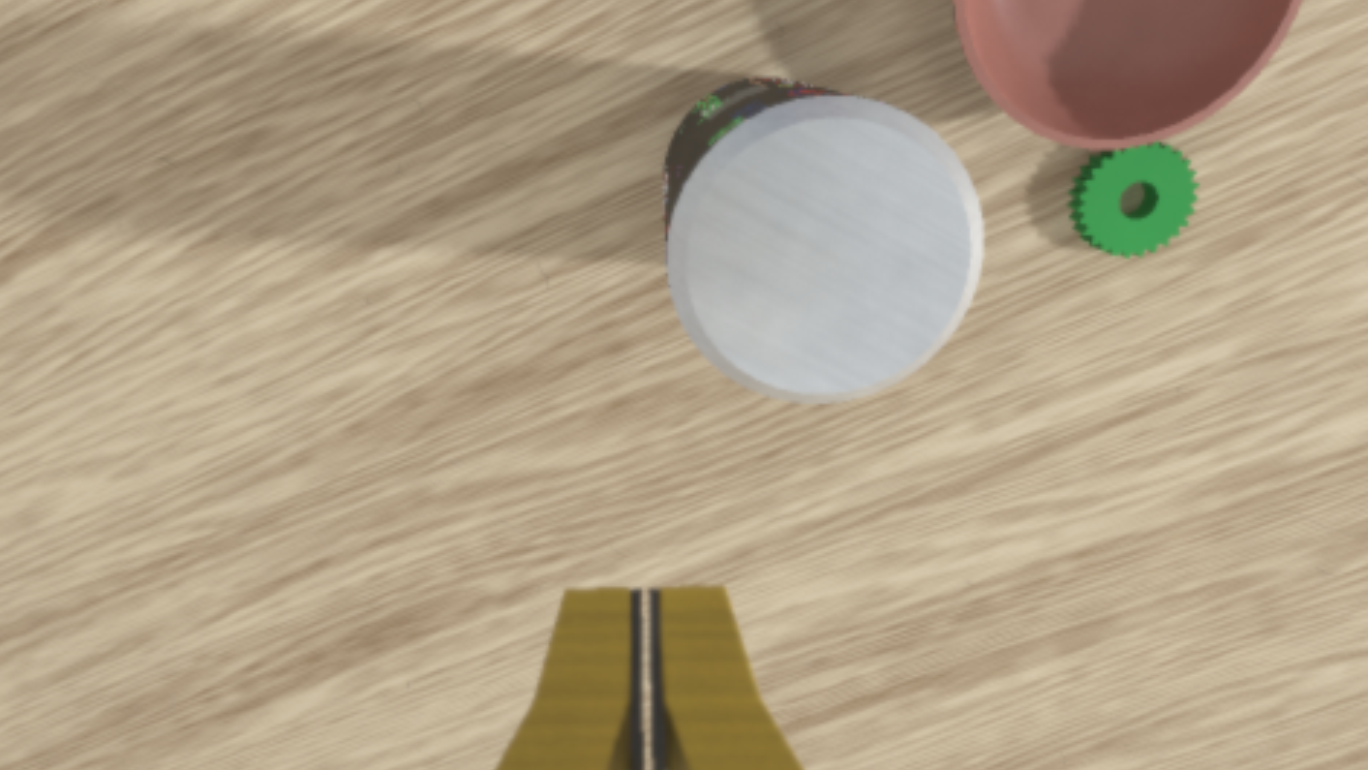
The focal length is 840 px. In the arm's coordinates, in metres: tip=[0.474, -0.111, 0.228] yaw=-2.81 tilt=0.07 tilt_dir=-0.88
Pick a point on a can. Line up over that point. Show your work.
Can: pixel (817, 239)
Going straight down, the gripper lands at: (654, 258)
Gap right in the image ≈ 0.034 m
Gap up in the image ≈ 0.034 m
Image right, in the arm's axes = (cos(yaw), sin(yaw)) = (cos(-2.81), sin(-2.81)) = (-0.946, -0.326)
Image up, in the arm's axes = (-sin(yaw), cos(yaw)) = (0.326, -0.946)
Move = gap right * image right + gap up * image up = 0.034 * (-0.946, -0.326) + 0.034 * (0.326, -0.946) = (-0.021, -0.043) m
Goal = tip + move = (0.474, -0.111) + (-0.021, -0.043) = (0.453, -0.154) m
Length of the move = sqrt((-0.021)^2 + (-0.043)^2) = 0.048 m
Lined up before the move (within 0.02 m)? 0.048 >= 0.02, so no
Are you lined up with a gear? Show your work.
Gear: pixel (1154, 210)
Going straight down, the gripper lands at: (654, 258)
Gap right in the image ≈ 0.168 m
Gap up in the image ≈ 0.017 m
Image right, in the arm's axes = (cos(yaw), sin(yaw)) = (cos(-2.81), sin(-2.81)) = (-0.946, -0.326)
Image up, in the arm's axes = (-sin(yaw), cos(yaw)) = (0.326, -0.946)
Move = gap right * image right + gap up * image up = 0.168 * (-0.946, -0.326) + 0.017 * (0.326, -0.946) = (-0.153, -0.071) m
Goal = tip + move = (0.474, -0.111) + (-0.153, -0.071) = (0.321, -0.182) m
Length of the move = sqrt((-0.153)^2 + (-0.071)^2) = 0.169 m
Lined up (within 0.02 m)? 0.169 >= 0.02, so no
